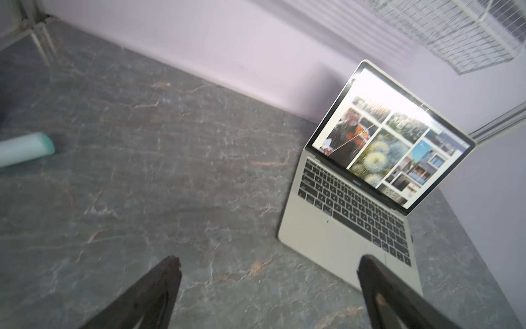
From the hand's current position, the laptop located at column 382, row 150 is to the right.
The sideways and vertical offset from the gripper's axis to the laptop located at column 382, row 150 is 26.2 cm right and 7.6 cm down.
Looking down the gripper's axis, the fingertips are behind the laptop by 31.8 cm.
